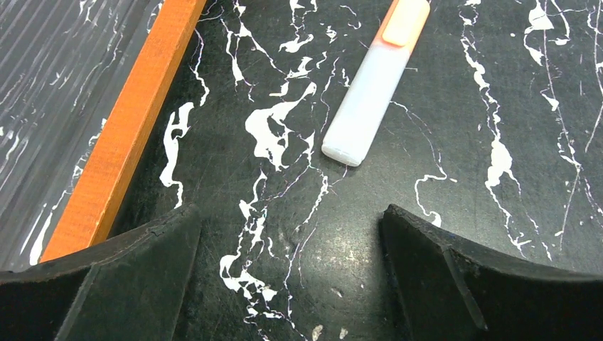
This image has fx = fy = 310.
<question>How big is the sideways gap from the hand to the white tube at x=373, y=92, and which way? Use a full sentence.</question>
<answer>Measured left/right from the fingertips, the white tube at x=373, y=92 sits 0.045 metres right.</answer>
<question>The white tube at x=373, y=92: how far in front of the fingers, along the direction the hand points? Use a full sentence.</question>
<answer>In the pointing direction, the distance still to close between the jaws and the white tube at x=373, y=92 is 0.058 metres.</answer>
